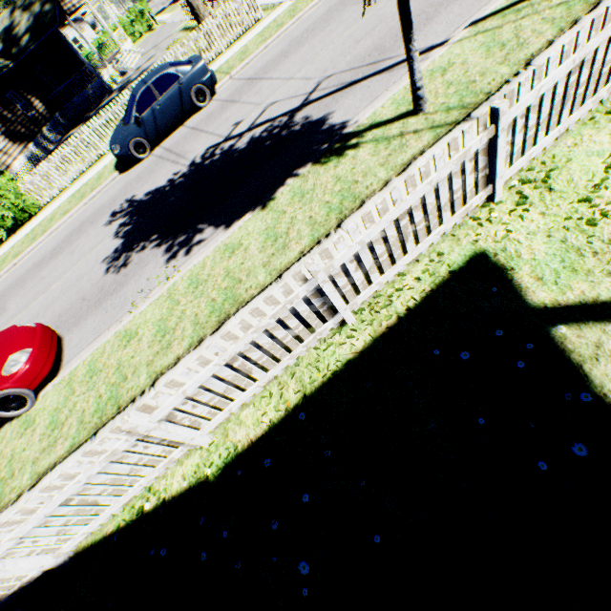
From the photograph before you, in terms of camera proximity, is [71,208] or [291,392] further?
[71,208]

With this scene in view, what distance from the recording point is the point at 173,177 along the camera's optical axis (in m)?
9.55

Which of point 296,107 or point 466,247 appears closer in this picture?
point 466,247

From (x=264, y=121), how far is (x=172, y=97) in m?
4.99

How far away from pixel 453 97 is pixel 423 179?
338 cm

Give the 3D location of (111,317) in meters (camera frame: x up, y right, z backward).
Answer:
(-0.27, -4.42, -6.96)

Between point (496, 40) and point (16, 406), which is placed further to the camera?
point (16, 406)

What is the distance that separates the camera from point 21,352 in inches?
240

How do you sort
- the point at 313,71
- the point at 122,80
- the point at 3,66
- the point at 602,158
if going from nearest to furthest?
the point at 602,158 < the point at 313,71 < the point at 3,66 < the point at 122,80

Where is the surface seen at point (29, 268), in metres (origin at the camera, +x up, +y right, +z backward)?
(1.36, -10.24, -11.32)

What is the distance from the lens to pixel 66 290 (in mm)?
8781

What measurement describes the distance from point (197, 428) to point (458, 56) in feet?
26.4

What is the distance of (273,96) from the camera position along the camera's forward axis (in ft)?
30.3

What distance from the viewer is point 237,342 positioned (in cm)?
330

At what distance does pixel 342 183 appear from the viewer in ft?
18.1

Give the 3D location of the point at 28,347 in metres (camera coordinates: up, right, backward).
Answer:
(-0.86, -5.63, -6.21)

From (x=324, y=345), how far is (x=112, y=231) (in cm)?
875

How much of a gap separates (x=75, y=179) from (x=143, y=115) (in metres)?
6.98

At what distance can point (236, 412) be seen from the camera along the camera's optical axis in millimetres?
4152

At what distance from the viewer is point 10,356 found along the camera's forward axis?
5.99 meters

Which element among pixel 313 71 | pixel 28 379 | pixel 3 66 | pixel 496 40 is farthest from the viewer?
pixel 3 66

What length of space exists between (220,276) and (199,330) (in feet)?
3.69

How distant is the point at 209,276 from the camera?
5.88 meters
